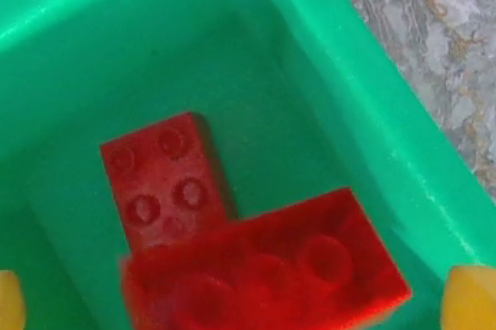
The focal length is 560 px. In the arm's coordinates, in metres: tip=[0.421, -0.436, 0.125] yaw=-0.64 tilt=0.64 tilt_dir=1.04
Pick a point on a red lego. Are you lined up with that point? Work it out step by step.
Red lego: pixel (339, 280)
Where the gripper would land if lowered straight down: (241, 273)
Gap right in the picture ~ 0.022 m
Gap up in the picture ~ -0.001 m
Picture right, in the arm's axes = (cos(yaw), sin(yaw)) = (cos(-0.64), sin(-0.64)) = (0.802, -0.597)
Picture up, in the arm's axes = (-sin(yaw), cos(yaw)) = (0.597, 0.802)
Move = gap right * picture right + gap up * picture up = 0.022 * (0.802, -0.597) + (-0.001) * (0.597, 0.802) = (0.017, -0.014) m
Target = tip + move = (0.421, -0.436) + (0.017, -0.014) = (0.438, -0.450) m
Distance to move = sqrt(0.017**2 + (-0.014)**2) = 0.022 m
Lined up (within 0.02 m)? 0.022 >= 0.02, so no
